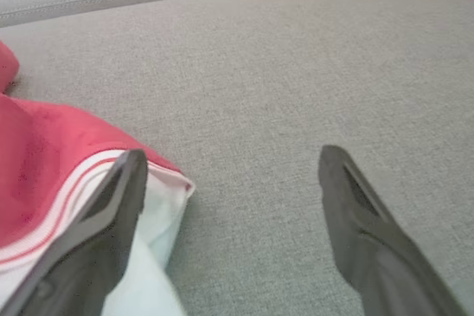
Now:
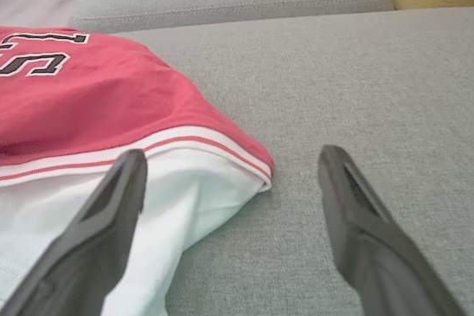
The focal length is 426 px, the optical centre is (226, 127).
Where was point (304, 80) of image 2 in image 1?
[159, 56]
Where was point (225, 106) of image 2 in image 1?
[80, 88]
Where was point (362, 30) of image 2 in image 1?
[218, 6]
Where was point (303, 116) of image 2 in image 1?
[154, 88]
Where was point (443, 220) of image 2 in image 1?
[269, 160]
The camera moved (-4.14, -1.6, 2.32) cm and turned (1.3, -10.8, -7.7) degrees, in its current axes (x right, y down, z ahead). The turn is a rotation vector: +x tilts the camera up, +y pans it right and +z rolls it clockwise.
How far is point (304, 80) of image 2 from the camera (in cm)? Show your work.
Same point in image 1: (159, 56)
Lens distortion: small
Corrected for the turn = (159, 56) rotated by (-1.3, 10.8, 7.7) degrees = (249, 64)
Shift in x = 249 - 304 = -55 px
Pixels from centre = 249 - 226 = 23 px
Depth = (focal length · move right - pixels from centre · move ahead) / shift = (426 · (-4.14) - 23 · 2.32) / (-55) = (-1763.64 - 53.36) / (-55) = -1817 / (-55) = 33.0 cm
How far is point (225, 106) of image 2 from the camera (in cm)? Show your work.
Same point in image 1: (80, 88)
Lens distortion: small
Corrected for the turn = (80, 88) rotated by (-1.3, 10.8, 7.7) degrees = (171, 86)
Shift in x = 171 - 225 = -54 px
Pixels from centre = 171 - 226 = -55 px
Depth = (focal length · move right - pixels from centre · move ahead) / shift = (426 · (-4.14) - (-55) · 2.32) / (-54) = (-1763.64 - (-127.6)) / (-54) = -1636.04 / (-54) = 30.3 cm
